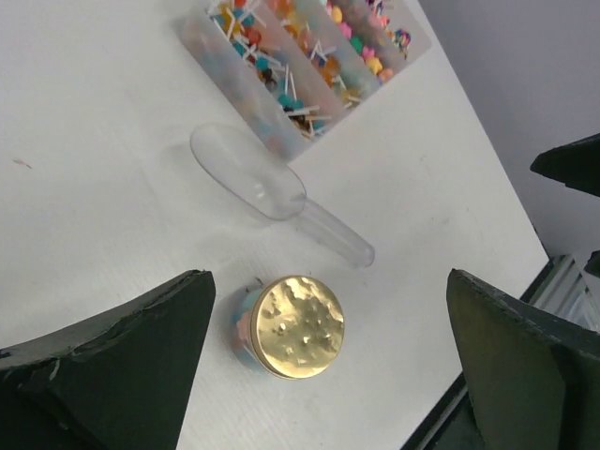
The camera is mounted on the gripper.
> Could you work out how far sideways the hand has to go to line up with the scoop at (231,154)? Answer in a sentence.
Measured sideways from the fingers, the position of the scoop at (231,154) is 10.1 centimetres left.
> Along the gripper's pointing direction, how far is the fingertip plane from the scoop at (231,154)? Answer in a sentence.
Projected onto the approach axis, the distance from the fingertips to the scoop at (231,154) comes to 23.4 centimetres.
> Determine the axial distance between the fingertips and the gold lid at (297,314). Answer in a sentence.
Measured along the approach axis, the fingertips are short of the gold lid at (297,314) by 7.6 centimetres.
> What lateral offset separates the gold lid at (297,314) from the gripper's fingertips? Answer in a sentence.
Relative to the jaws, the side-to-side position of the gold lid at (297,314) is 2.7 centimetres left.
